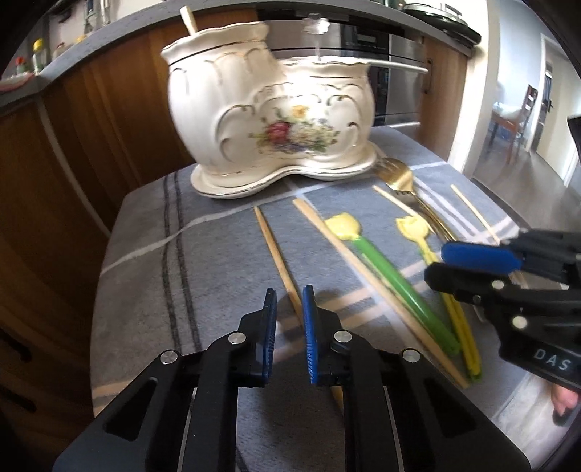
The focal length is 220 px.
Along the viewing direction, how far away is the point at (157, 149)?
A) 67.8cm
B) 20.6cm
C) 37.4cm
C
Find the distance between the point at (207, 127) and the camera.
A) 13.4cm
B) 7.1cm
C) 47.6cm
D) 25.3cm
A
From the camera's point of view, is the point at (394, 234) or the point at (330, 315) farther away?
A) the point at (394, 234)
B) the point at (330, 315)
A
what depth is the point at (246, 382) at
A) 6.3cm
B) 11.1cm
A
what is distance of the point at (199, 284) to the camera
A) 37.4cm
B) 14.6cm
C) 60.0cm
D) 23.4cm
B
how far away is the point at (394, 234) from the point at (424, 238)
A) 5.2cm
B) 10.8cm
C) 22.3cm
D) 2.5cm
D
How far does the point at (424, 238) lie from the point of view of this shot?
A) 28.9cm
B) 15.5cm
B
